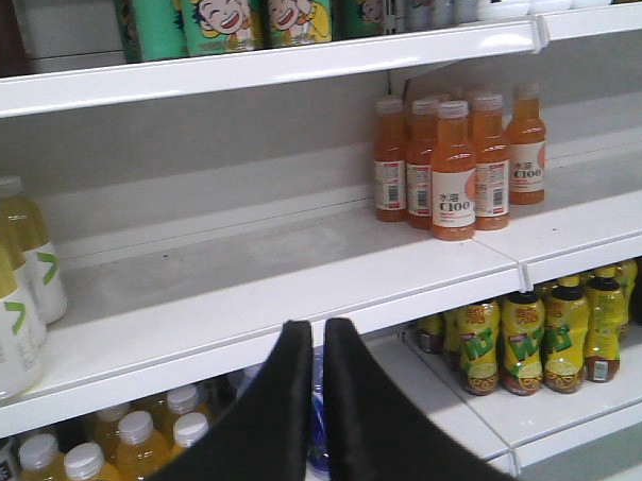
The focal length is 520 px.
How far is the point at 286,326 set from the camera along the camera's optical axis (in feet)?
0.37

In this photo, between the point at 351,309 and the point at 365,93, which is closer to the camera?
the point at 351,309

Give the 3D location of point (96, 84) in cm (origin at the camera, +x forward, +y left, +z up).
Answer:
(44.5, 19.1, 13.3)

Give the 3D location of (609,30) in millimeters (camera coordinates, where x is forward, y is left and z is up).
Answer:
(604, -328, 240)

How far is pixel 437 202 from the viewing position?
765 millimetres

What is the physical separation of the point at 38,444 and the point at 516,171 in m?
0.78

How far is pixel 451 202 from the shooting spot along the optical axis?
0.75 meters

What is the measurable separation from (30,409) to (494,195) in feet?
2.10

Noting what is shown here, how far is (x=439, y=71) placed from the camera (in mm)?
892

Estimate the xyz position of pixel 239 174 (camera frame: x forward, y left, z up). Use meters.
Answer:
(0.857, 0.133, 0.108)

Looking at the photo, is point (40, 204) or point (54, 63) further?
point (40, 204)

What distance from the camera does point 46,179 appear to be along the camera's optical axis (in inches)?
29.72

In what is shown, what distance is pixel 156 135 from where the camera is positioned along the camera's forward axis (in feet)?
2.58

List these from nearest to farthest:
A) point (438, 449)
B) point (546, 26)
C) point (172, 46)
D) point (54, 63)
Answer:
point (438, 449), point (172, 46), point (546, 26), point (54, 63)

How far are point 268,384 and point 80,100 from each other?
0.43 meters

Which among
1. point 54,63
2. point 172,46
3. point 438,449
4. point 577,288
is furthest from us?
point 577,288

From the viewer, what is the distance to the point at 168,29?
1.741ft

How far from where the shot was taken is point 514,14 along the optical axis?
25.97 inches

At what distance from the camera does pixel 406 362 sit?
100.7cm

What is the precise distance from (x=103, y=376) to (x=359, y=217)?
498mm

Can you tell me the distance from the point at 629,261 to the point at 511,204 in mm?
247

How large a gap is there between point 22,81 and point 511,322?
29.12 inches

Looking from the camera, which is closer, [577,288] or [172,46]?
[172,46]
